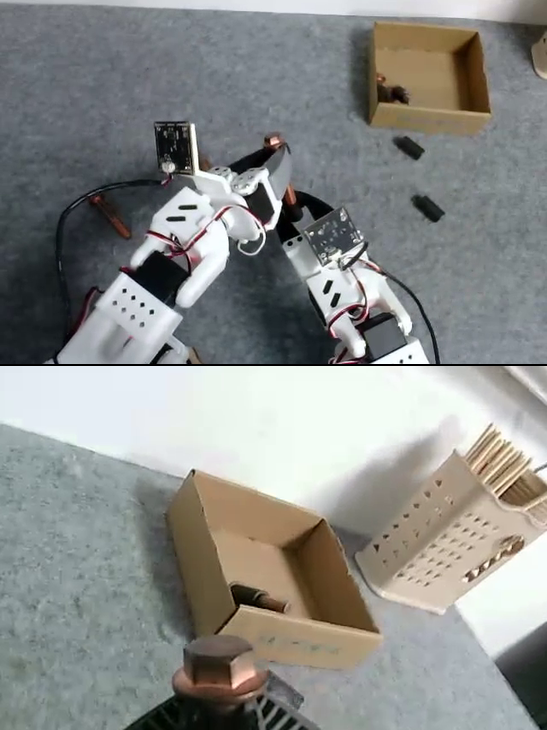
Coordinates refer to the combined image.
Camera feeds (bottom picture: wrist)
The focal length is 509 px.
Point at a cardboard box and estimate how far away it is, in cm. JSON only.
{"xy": [207, 537], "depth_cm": 38.7}
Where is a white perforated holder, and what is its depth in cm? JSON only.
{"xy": [443, 537], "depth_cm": 52.9}
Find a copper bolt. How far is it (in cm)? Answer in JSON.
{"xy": [219, 677], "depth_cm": 11.7}
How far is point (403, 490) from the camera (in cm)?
62.4
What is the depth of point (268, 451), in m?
0.519
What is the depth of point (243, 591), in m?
0.396
